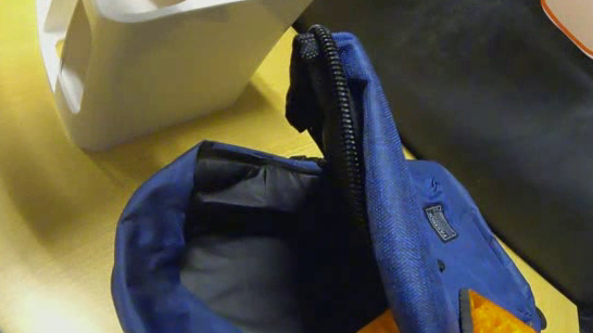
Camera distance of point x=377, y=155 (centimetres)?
Roughly 9.7 cm from the viewpoint.
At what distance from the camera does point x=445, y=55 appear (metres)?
I'd say 0.477 m.
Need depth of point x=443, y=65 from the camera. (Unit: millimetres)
The camera is 486 mm from point x=443, y=65.
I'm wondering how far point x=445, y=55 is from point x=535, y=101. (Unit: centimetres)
Best guess: 16.3 cm.
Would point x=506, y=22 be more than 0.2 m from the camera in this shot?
yep
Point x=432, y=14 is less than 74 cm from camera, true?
yep
